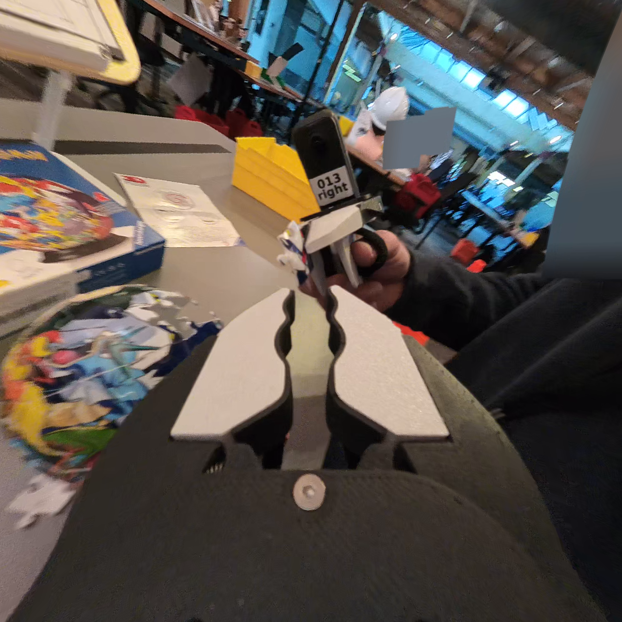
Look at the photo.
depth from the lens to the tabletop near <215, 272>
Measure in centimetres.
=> 39.5 centimetres
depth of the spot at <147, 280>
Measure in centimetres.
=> 32.8 centimetres
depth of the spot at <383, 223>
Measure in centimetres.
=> 273.4 centimetres
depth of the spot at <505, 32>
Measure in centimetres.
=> 455.0 centimetres
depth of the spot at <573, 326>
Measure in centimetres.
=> 24.7 centimetres
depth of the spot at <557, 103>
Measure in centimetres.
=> 494.1 centimetres
